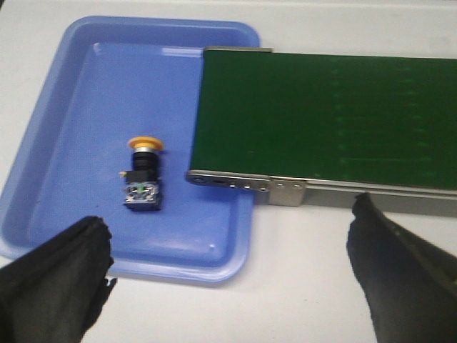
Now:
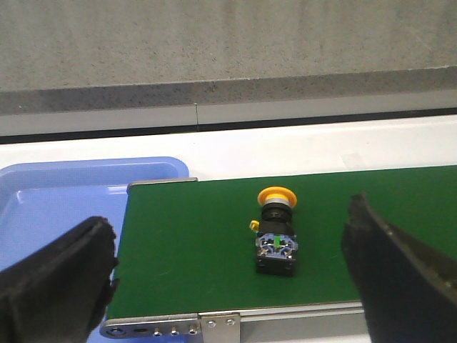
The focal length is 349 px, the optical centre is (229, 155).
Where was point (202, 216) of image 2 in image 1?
[277, 89]
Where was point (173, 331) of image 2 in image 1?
[247, 186]
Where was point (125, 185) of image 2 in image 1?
[195, 48]
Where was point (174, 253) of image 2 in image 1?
[249, 121]
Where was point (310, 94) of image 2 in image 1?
out of view
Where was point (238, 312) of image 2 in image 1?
[306, 180]
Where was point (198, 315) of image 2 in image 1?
[270, 177]
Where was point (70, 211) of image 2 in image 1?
[144, 69]
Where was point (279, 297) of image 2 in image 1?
[345, 172]
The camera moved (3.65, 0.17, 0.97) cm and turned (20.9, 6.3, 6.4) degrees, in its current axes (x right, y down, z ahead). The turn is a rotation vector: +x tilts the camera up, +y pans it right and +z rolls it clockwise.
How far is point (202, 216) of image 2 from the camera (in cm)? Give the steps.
Match in image 1: (277, 89)
Lens distortion: small
Without the rotation = (277, 89) rotated by (-20.9, -6.3, -6.4) degrees = (237, 215)
Disparity in x = 237 − 202 = 35 px
Pixels from centre = 237 − 229 = 8 px
Depth = (focal length × move right − pixels from centre × move ahead) ÷ disparity = (349 × 3.65 − 8 × 0.97) ÷ 35 = (1273.85 − 7.76) ÷ 35 = 1266.09 ÷ 35 = 36.2 cm
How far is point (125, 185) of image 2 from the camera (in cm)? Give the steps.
Match in image 1: (195, 48)
Lens distortion: small
Without the rotation = (195, 48) rotated by (-20.9, -6.3, -6.4) degrees = (153, 184)
Disparity in x = 153 − 125 = 28 px
Pixels from centre = 153 − 229 = -76 px
Depth = (focal length × move right − pixels from centre × move ahead) ÷ disparity = (349 × 3.65 − (-76) × 0.97) ÷ 28 = (1273.85 − (-73.72)) ÷ 28 = 1347.57 ÷ 28 = 48.1 cm
